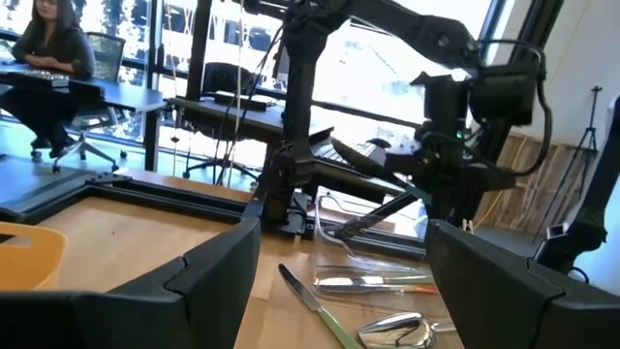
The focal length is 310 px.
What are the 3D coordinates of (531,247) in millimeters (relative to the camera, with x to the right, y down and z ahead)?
(2173, 697, 3088)

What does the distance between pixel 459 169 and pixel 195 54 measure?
2.931 feet

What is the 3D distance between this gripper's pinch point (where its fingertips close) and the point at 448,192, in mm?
374

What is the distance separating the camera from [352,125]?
3359 mm

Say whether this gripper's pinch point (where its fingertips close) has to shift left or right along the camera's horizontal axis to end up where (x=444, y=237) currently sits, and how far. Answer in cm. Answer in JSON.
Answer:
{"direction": "right", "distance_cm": 2.9}

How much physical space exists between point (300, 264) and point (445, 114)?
337 millimetres

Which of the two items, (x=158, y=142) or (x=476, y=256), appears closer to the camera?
(x=476, y=256)

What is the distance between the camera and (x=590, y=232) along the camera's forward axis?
61.7 cm

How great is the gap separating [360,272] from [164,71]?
10.837 feet

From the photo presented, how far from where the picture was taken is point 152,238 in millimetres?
526

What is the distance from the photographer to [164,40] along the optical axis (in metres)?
3.079

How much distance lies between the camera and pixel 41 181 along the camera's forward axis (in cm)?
223.6

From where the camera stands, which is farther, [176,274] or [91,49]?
[91,49]

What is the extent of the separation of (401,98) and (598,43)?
5.133ft

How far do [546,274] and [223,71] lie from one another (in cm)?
283.7

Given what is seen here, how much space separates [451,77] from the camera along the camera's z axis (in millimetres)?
420

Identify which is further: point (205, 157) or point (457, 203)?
point (205, 157)

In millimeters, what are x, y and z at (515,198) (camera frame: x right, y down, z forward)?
(2105, 214, 3225)

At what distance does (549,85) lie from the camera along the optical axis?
2609 mm

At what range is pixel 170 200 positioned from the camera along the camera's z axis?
63.9cm

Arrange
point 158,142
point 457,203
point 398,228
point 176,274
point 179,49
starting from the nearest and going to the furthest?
1. point 176,274
2. point 457,203
3. point 398,228
4. point 158,142
5. point 179,49

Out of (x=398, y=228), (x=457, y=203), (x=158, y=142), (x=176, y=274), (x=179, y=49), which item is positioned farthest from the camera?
(x=179, y=49)

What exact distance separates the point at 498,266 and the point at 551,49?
10.615 ft

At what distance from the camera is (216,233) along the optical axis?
58.7 centimetres

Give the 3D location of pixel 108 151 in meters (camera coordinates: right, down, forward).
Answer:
(-1.946, -0.246, 2.952)

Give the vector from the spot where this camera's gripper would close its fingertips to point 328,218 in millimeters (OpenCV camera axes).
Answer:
(26, 73, 599)

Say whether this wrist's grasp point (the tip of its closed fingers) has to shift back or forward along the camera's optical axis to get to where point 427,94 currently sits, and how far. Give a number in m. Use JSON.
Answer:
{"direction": "forward", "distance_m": 0.328}
